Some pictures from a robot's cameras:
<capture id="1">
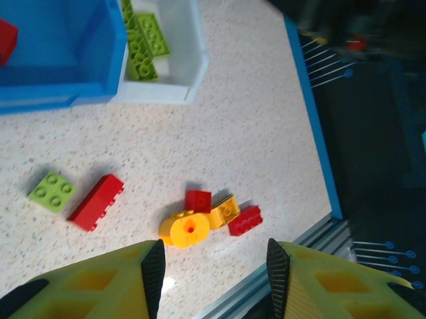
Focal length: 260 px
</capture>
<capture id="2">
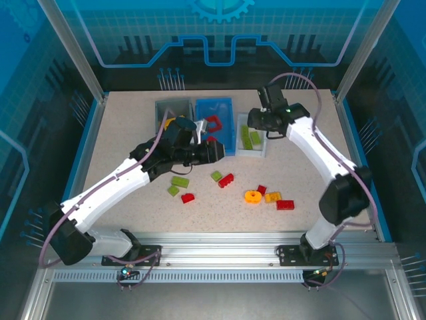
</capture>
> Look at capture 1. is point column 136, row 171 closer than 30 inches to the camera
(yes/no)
yes
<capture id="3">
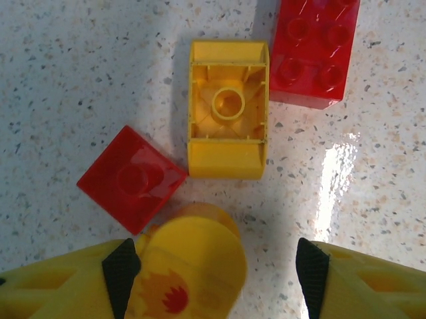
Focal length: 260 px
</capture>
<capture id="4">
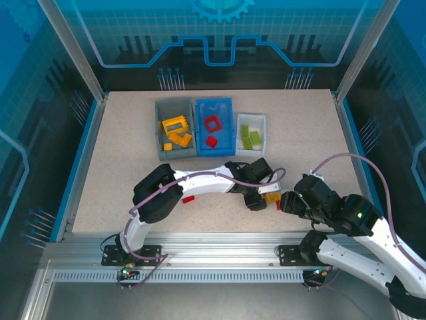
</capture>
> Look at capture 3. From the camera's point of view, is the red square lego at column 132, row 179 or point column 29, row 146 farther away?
point column 29, row 146
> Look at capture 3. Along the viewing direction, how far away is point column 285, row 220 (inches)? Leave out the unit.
4.9
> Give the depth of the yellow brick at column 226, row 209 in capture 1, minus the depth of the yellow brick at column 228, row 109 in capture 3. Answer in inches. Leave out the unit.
11.4
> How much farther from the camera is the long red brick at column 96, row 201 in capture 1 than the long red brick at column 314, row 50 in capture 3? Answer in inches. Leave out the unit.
6.7
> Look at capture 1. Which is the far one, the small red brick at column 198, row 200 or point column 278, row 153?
point column 278, row 153
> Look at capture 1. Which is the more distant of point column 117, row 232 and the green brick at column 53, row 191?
point column 117, row 232
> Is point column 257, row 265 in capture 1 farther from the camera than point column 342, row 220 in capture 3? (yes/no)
yes
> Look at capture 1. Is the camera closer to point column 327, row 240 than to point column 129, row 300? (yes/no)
no
